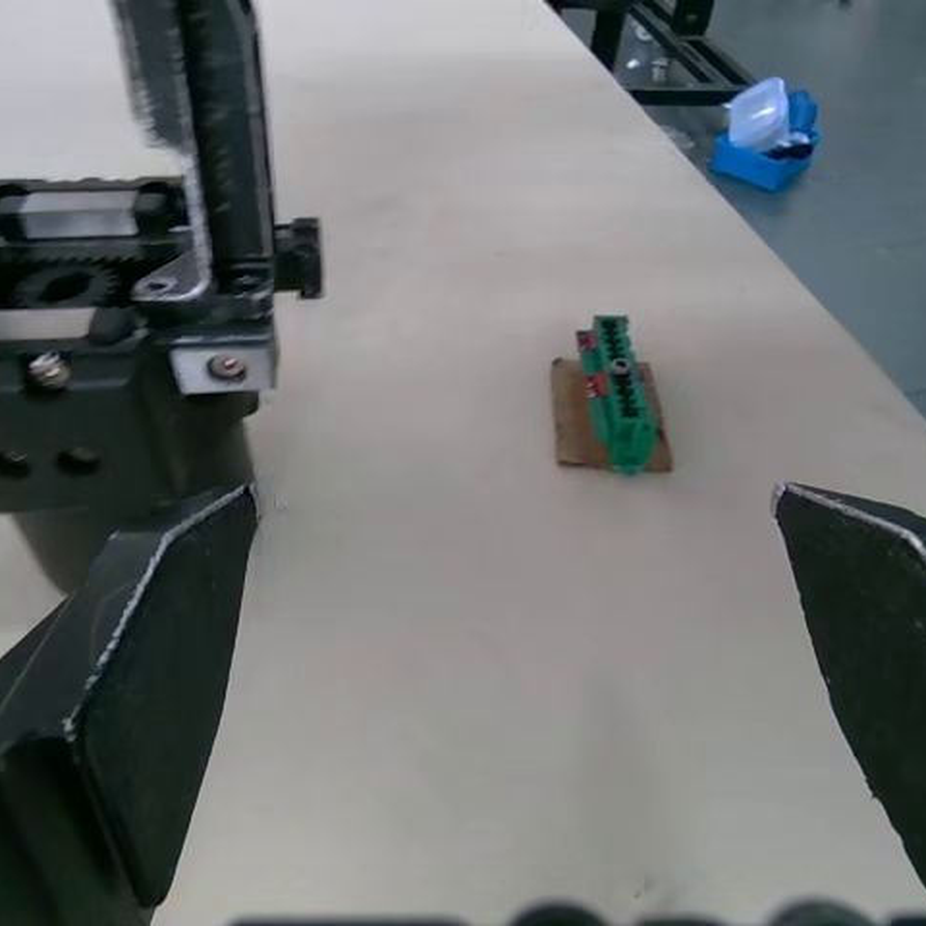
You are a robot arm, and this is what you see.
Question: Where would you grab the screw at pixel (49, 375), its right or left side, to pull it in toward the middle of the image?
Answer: right

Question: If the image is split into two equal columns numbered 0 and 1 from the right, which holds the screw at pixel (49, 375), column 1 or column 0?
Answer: column 1

